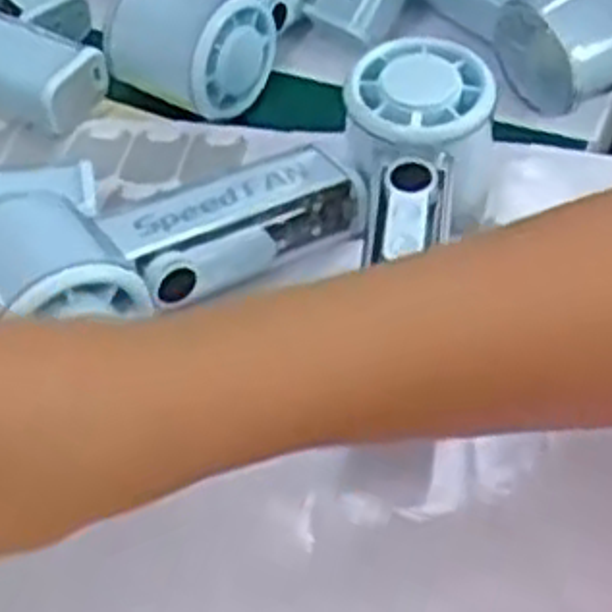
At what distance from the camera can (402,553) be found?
385 mm

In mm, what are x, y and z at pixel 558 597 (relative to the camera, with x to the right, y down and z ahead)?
(77, 88, 368)

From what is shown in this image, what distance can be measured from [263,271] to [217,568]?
0.119 metres

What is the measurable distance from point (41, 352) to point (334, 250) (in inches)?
7.40

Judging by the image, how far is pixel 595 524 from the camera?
38.3 cm

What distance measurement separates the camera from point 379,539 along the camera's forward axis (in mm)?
390

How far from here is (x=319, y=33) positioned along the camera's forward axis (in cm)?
58.6

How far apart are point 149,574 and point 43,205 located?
0.139 m

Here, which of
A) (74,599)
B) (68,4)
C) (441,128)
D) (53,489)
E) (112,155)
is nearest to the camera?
(53,489)

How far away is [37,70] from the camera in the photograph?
20.72 inches

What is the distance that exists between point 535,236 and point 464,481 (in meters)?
0.103

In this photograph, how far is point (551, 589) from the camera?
370 mm

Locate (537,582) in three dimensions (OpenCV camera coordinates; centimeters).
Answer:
(7.2, 8.5, 37.2)

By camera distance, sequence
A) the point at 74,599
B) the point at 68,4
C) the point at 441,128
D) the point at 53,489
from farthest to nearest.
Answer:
the point at 68,4 > the point at 441,128 > the point at 74,599 > the point at 53,489

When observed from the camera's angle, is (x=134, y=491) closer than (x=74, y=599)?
Yes

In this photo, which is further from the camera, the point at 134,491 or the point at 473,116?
the point at 473,116

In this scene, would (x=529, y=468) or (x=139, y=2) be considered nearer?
(x=529, y=468)

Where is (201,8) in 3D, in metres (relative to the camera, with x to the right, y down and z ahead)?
(-0.046, -0.131, 0.523)

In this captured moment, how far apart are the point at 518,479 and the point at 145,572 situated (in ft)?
0.404

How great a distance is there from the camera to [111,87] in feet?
1.844

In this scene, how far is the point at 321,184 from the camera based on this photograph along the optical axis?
460mm

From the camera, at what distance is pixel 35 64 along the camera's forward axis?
1.734ft

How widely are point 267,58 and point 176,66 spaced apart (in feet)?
0.163
